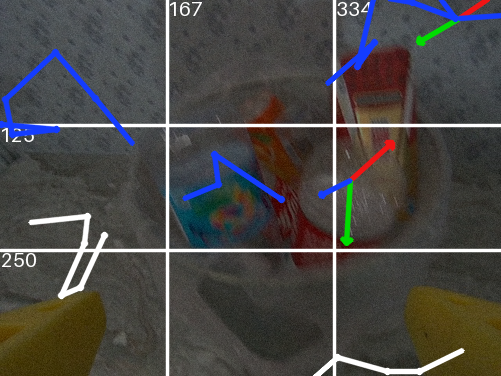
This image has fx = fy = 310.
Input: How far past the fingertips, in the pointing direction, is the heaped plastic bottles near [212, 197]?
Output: 0.099 m
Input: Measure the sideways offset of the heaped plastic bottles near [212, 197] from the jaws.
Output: left 0.025 m
